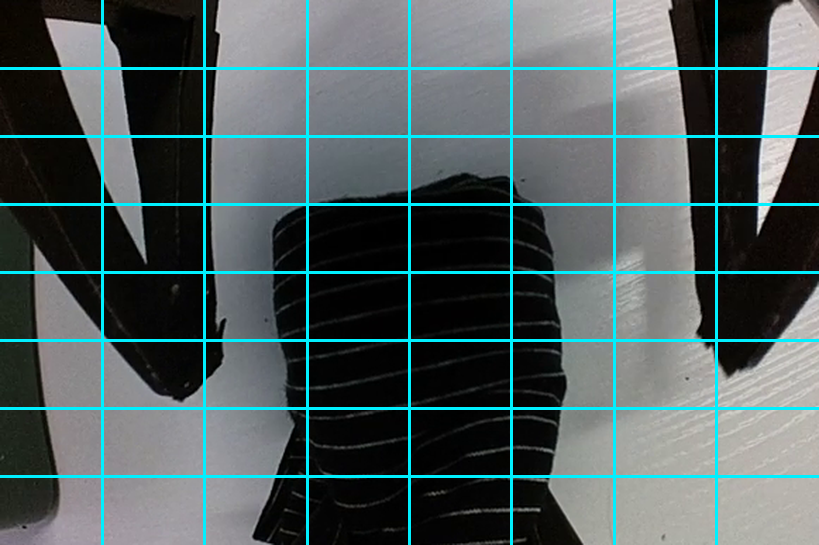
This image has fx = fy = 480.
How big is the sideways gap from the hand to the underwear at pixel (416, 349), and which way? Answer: left 0.3 cm
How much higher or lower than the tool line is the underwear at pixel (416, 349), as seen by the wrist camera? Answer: up 4.2 cm
